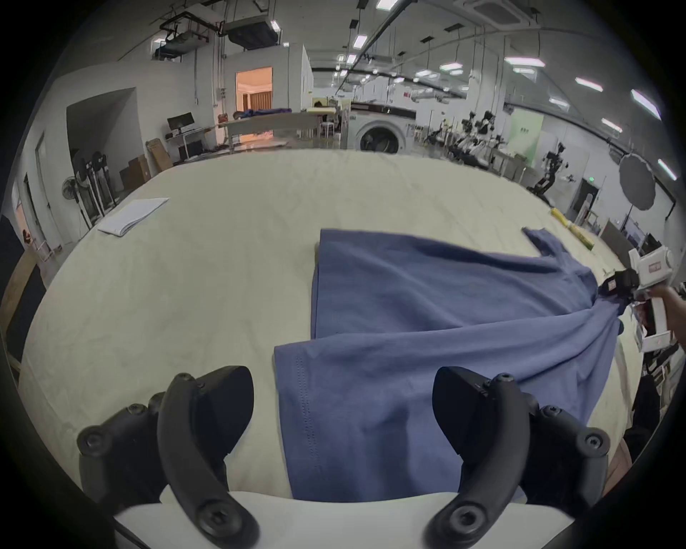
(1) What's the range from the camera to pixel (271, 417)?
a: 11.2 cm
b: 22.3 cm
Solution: a: 11.2 cm
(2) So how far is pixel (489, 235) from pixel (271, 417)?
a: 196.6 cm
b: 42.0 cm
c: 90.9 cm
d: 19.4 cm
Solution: b: 42.0 cm
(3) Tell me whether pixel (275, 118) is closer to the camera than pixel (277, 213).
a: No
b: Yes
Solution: a: No
